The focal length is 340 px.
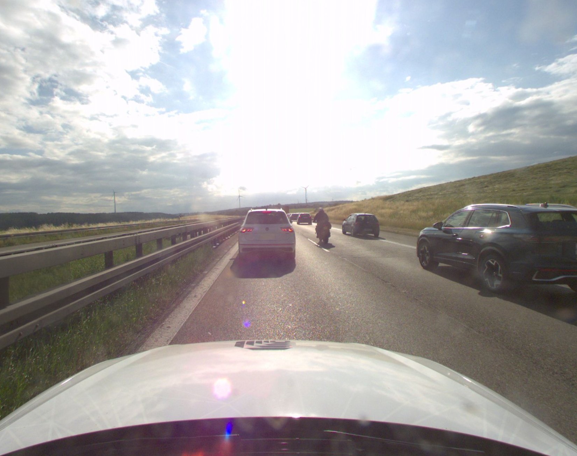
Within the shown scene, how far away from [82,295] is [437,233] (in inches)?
302

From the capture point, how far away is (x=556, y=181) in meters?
47.1

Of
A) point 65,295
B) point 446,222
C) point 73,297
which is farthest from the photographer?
point 446,222

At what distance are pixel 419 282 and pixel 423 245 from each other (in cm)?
224

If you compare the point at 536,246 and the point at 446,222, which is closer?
the point at 536,246

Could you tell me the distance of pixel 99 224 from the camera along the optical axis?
3471 cm

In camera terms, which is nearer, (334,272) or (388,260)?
(334,272)

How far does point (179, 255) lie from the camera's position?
8509mm

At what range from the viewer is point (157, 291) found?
5770 mm

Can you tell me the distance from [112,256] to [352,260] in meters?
7.25

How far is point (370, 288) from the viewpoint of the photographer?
271 inches

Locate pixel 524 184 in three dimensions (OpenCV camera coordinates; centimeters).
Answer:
(3385, -630, 5237)

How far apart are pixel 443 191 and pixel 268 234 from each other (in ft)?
242

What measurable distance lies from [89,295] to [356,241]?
14.7 metres

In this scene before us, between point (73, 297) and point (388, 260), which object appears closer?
point (73, 297)

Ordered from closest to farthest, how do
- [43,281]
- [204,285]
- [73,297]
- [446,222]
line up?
[73,297]
[43,281]
[204,285]
[446,222]

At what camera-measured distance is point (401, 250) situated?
44.5 ft

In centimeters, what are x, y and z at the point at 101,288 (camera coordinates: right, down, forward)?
(-253, 81, 440)

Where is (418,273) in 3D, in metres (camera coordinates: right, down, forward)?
(3.13, 1.06, 8.66)

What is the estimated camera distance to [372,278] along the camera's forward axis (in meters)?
7.84

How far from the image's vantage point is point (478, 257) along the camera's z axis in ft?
23.2

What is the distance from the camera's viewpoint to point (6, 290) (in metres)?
4.15

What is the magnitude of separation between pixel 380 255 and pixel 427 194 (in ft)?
231
